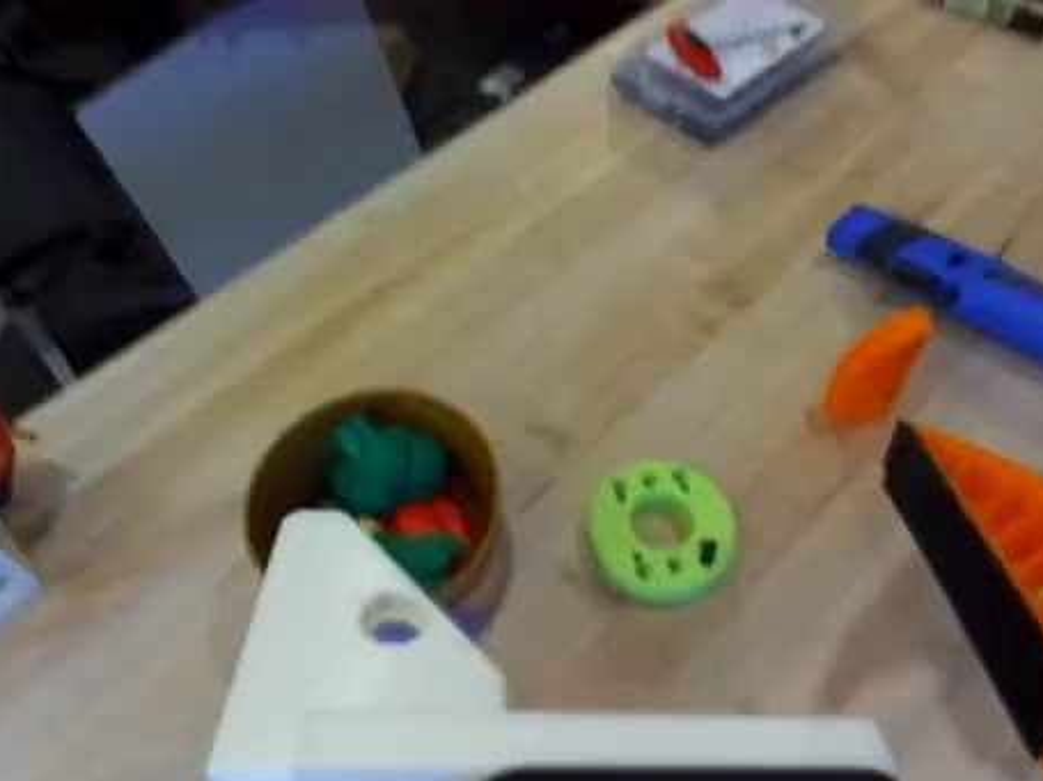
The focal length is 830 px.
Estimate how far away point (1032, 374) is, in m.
0.57
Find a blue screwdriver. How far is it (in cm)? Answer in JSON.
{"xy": [1018, 310], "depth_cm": 56.0}
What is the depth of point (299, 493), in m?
0.49
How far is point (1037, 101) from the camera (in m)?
0.74
